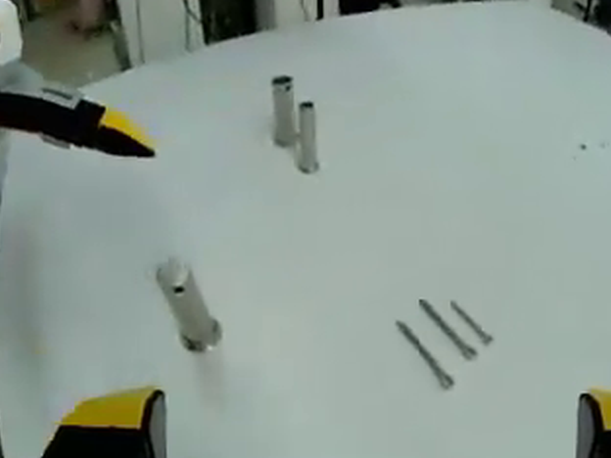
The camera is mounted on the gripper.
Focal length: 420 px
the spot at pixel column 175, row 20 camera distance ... 121.6 cm
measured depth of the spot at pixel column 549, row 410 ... 19.7 cm
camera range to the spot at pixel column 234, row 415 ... 21.4 cm
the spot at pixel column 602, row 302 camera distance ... 24.3 cm
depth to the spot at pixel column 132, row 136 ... 26.7 cm
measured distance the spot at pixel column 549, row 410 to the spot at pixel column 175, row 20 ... 142.0 cm
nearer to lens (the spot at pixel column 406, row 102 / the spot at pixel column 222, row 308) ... The spot at pixel column 222, row 308
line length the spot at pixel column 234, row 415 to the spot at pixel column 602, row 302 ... 26.1 cm
